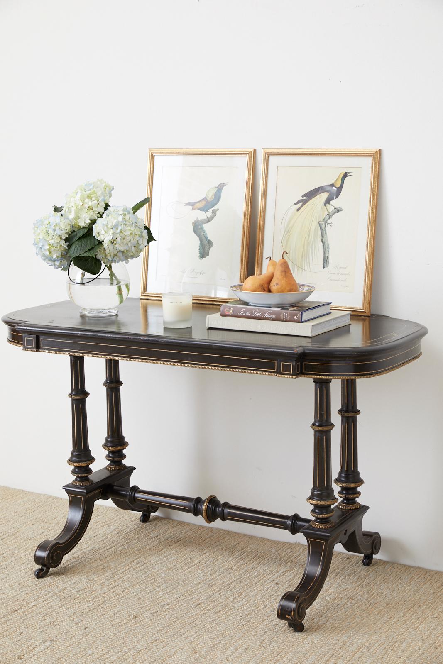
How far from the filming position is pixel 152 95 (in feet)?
8.98

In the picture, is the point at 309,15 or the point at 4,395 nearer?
the point at 309,15

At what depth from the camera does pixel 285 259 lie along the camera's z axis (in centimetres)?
216

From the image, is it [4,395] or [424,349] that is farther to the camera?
[4,395]

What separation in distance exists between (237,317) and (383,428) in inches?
30.5

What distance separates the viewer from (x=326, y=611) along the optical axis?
2.20 m

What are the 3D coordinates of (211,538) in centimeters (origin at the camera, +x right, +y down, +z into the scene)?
(-4, 79, 275)

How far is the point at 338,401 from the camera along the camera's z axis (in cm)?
258

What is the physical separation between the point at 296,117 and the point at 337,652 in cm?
171

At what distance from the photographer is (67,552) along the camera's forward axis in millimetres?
2514

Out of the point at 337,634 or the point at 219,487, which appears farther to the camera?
the point at 219,487

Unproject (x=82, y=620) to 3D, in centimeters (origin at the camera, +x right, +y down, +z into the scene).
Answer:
(-42, 87, 215)

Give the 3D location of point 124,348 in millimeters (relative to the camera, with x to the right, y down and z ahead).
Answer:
(-287, 50, 2119)

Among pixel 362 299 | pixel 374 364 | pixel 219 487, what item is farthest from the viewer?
pixel 219 487

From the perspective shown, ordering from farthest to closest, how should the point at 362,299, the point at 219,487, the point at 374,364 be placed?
the point at 219,487, the point at 362,299, the point at 374,364

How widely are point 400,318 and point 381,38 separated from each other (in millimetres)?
922

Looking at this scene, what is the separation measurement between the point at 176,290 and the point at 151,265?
0.15 m

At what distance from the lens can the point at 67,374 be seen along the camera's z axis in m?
3.08

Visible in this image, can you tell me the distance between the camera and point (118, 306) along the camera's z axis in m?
2.52

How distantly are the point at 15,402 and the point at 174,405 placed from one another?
816 mm

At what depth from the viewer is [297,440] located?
266 centimetres

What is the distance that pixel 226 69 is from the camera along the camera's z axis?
8.50ft

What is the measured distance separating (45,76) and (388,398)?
1.89 metres
